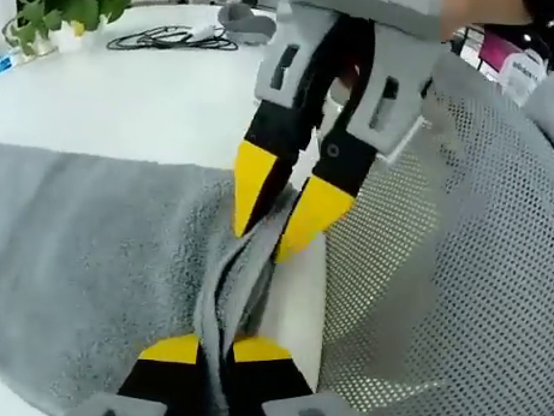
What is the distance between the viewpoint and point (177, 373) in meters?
0.07

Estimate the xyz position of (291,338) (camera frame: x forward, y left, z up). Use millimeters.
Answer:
(135, -11, -75)

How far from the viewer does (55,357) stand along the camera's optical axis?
0.240 feet

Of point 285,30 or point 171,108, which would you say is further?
point 171,108

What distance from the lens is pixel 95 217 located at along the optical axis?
0.432ft

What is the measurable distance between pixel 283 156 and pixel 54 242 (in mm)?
144

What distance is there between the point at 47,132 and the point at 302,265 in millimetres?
302

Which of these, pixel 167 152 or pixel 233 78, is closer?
pixel 167 152

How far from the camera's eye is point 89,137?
0.660 ft

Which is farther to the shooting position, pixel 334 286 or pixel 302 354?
pixel 334 286

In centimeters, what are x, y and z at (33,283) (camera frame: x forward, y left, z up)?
(9.1, 13.7, -4.3)

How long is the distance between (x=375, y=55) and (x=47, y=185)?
0.23 metres

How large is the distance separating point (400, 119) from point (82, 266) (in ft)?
0.58

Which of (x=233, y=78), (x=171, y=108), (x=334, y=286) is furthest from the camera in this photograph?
(x=233, y=78)

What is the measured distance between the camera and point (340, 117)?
10.4 centimetres

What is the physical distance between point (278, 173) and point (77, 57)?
597 mm

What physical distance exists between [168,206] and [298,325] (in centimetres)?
11.0

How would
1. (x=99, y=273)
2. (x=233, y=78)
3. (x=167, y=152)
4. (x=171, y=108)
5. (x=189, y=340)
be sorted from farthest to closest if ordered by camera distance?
1. (x=233, y=78)
2. (x=171, y=108)
3. (x=167, y=152)
4. (x=99, y=273)
5. (x=189, y=340)

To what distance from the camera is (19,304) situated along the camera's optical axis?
0.08 meters

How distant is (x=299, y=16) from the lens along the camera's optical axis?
104 mm

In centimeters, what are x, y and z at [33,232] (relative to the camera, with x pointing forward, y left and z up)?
(10.9, 15.7, -1.5)

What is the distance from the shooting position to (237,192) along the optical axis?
12.4cm

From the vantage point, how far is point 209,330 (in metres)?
0.09
